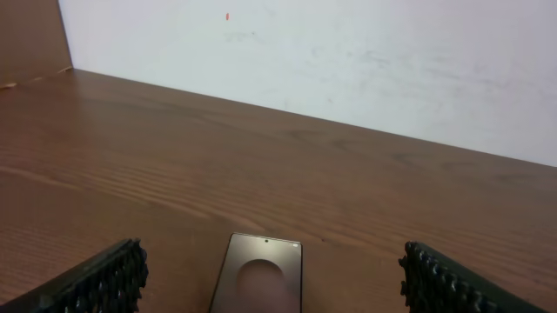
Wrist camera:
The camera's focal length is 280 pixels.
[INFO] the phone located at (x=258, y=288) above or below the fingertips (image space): below
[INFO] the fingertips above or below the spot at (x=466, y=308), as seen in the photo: above
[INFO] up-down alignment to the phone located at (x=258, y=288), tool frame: 15 cm down
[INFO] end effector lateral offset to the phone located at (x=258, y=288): 2 cm left
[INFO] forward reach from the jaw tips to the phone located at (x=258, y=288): 11 cm
